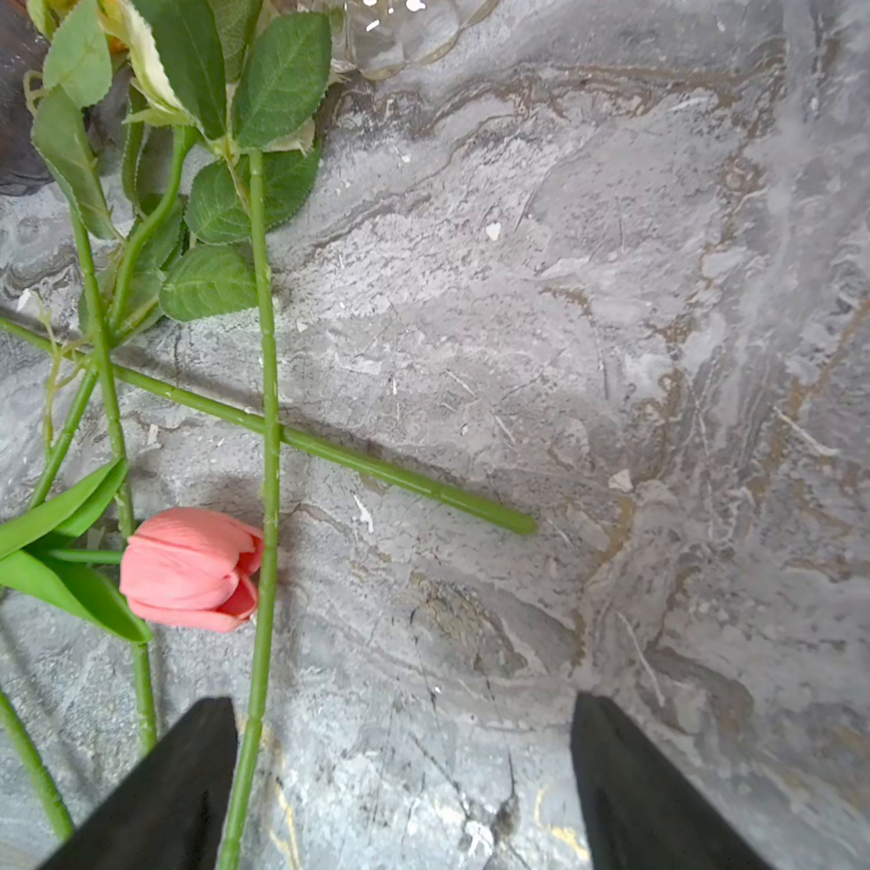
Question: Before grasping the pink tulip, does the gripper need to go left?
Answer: yep

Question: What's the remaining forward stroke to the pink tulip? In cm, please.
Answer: 6.2cm

